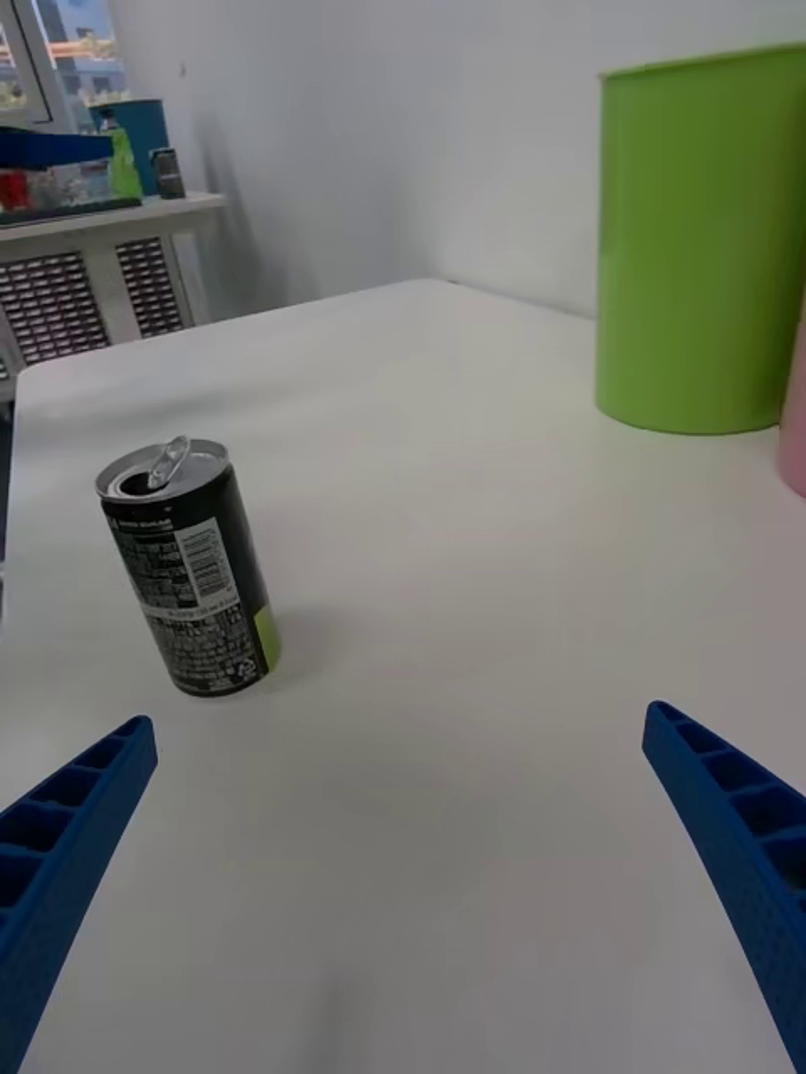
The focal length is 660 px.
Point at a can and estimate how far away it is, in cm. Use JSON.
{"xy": [183, 531], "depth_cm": 24.7}
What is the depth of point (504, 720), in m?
0.264
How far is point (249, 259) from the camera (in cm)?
190.4
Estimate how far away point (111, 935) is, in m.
0.206
